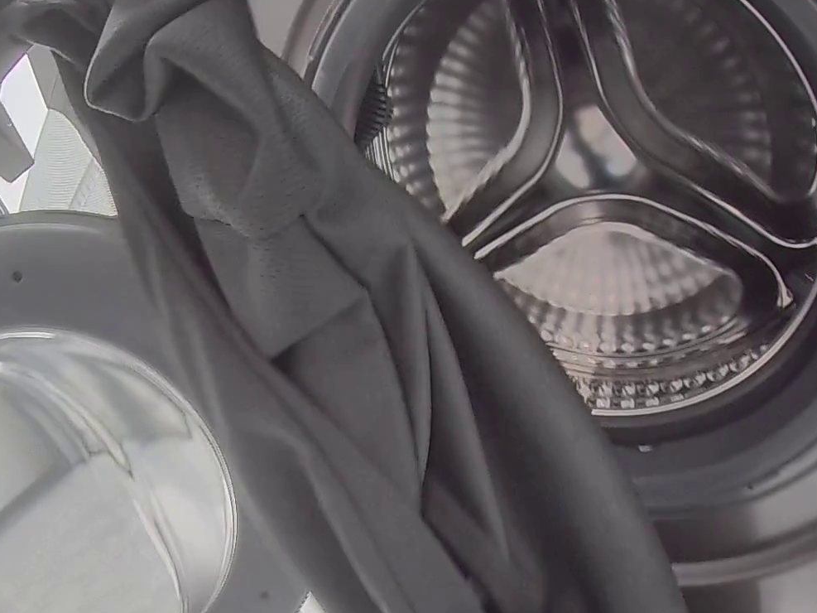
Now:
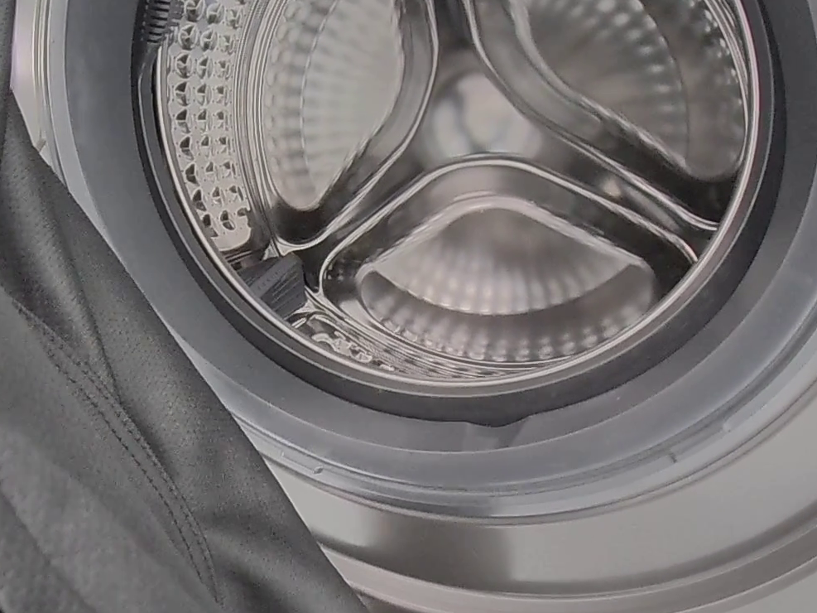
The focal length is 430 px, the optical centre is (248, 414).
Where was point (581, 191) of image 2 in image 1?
[684, 217]
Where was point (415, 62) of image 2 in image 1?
[540, 103]
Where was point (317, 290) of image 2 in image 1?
hidden
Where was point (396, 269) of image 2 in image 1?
[522, 278]
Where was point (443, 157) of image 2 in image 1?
[567, 188]
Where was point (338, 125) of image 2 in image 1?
[467, 154]
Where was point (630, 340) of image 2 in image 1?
[731, 388]
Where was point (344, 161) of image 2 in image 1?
[474, 186]
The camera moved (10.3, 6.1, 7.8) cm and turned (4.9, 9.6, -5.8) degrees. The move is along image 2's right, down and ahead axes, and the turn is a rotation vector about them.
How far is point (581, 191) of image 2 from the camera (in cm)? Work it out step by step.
Same point in image 1: (684, 217)
Lens distortion: too large to triangulate
Depth ≈ 27.1 cm
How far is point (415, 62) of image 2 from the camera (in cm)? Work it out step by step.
Same point in image 1: (540, 103)
Lens distortion: too large to triangulate
Depth ≈ 28.6 cm
